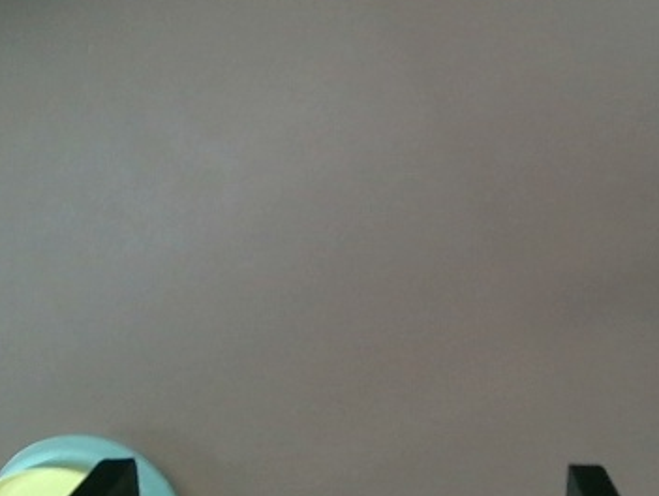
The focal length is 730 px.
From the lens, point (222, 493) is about 637 millimetres away.
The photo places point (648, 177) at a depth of 531 millimetres.
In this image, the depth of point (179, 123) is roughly 599 millimetres.
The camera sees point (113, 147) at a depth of 612 millimetres.
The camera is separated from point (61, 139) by 621 millimetres.
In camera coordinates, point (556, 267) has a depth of 554 millimetres.
